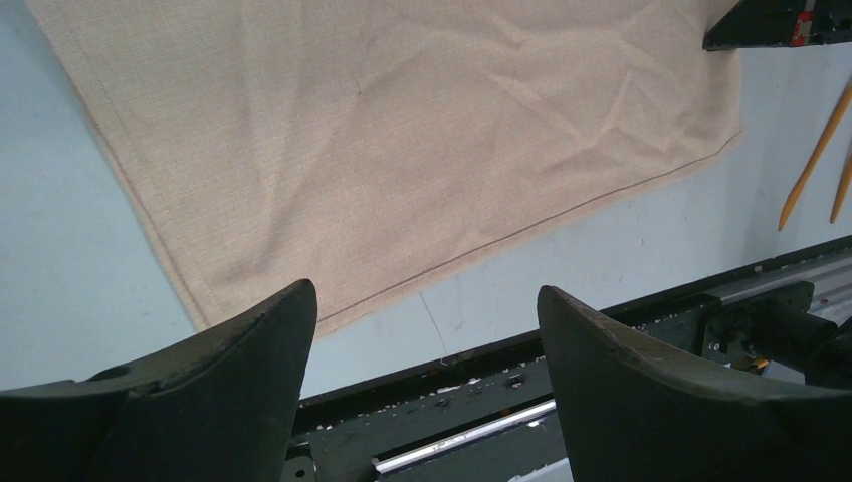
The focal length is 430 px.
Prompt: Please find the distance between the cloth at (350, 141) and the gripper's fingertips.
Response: 151 millimetres

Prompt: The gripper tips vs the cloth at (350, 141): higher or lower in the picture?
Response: lower

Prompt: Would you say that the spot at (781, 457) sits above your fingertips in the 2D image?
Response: no

